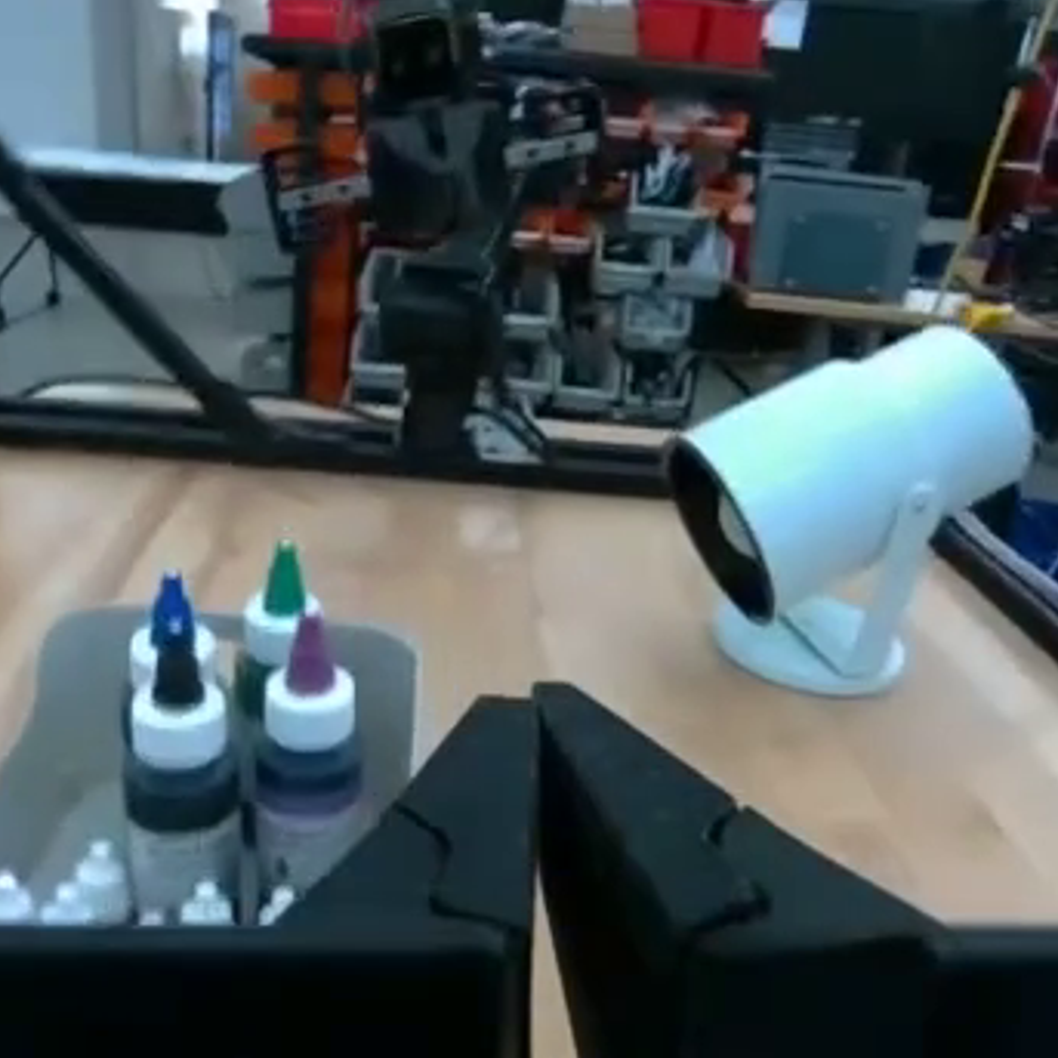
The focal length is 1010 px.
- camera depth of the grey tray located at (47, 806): 14 inches
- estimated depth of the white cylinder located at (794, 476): 18 inches
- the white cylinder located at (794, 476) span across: 3 inches
